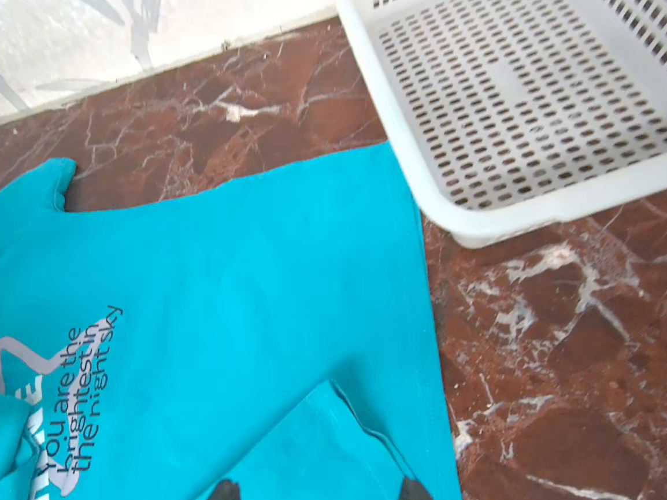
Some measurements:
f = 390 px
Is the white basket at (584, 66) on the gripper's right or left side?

right

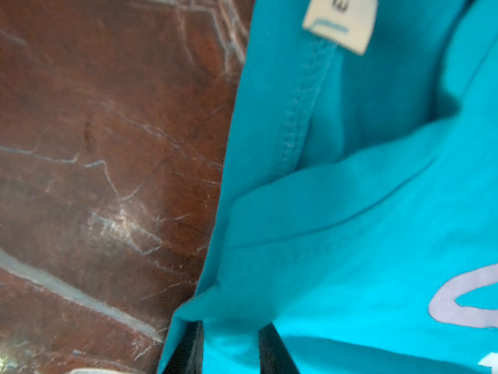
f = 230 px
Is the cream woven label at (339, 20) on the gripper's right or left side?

right

